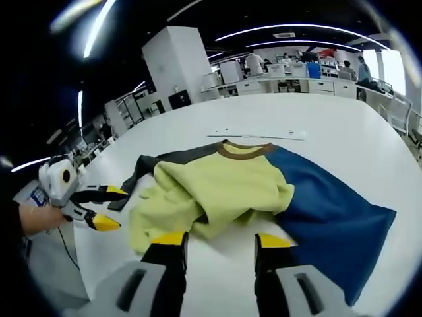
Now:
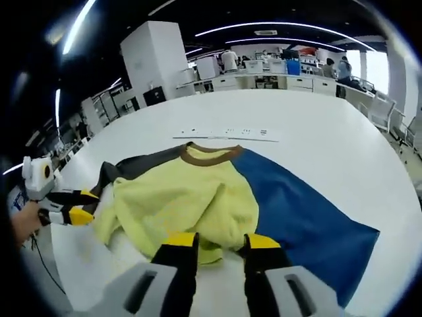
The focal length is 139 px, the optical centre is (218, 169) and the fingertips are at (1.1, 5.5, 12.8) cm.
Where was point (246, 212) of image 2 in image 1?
[282, 195]
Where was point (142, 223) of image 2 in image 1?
[181, 209]
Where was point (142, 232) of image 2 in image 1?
[181, 217]
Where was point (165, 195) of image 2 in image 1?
[205, 184]
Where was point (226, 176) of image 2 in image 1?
[261, 168]
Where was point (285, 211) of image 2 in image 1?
[315, 196]
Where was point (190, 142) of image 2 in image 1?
[225, 140]
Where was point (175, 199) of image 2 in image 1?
[215, 188]
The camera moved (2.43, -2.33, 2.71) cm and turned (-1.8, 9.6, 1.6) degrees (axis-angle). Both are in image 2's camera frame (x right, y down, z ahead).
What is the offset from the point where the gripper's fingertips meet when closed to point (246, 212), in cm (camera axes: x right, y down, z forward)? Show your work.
Match in image 1: (282, 195)
Lens distortion: small
Without the rotation = (282, 195) rotated by (1.8, -9.6, -1.6) degrees = (256, 188)
Disparity in y = 188 - 212 = -24 px
Pixels from centre = 188 - 169 = 19 px
Depth = (focal length · move down - pixels from centre · move ahead) / disparity = (139 · (-2.33) - 19 · 2.71) / (-24) = (-323.87 - 51.49) / (-24) = -375.36 / (-24) = 15.6 cm
Right of the camera ≈ 3.3 cm
Down from the camera ≈ 5.2 cm
Offset = (right, down, depth) - fingertips = (3.3, 5.2, 15.6) - (1.1, 5.5, 12.8) = (2.2, -0.3, 2.8) cm
If I closed now, would that point be between the fingertips? no
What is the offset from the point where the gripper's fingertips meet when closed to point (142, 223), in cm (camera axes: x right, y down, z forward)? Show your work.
Match in image 1: (181, 209)
Lens distortion: too large to triangulate
Estimated depth ≈ 15.5 cm
Right of the camera ≈ -10.2 cm
Down from the camera ≈ 7.2 cm
Offset = (right, down, depth) - fingertips = (-10.2, 7.2, 15.5) - (1.1, 5.5, 12.8) = (-11.3, 1.7, 2.7) cm
If I closed now, would that point be between the fingertips? no
